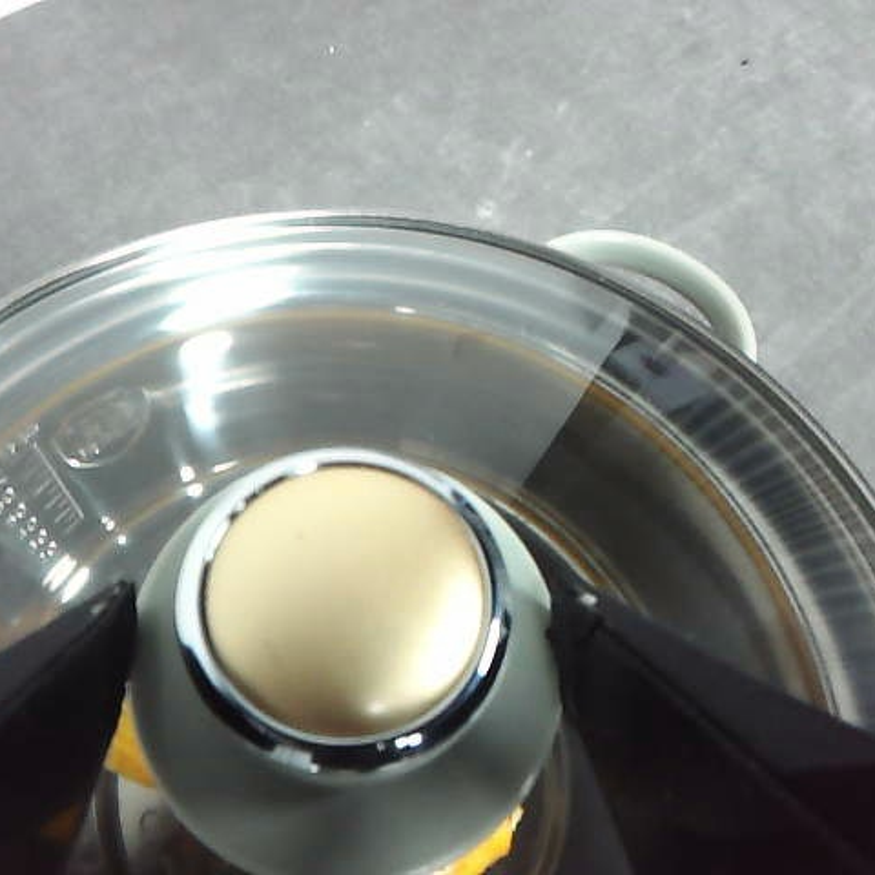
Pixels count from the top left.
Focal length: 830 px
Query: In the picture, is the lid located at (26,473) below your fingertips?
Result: No
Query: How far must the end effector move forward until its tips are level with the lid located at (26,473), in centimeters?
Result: 7.6 cm
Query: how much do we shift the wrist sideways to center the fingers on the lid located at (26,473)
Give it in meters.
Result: Left: 0.080 m
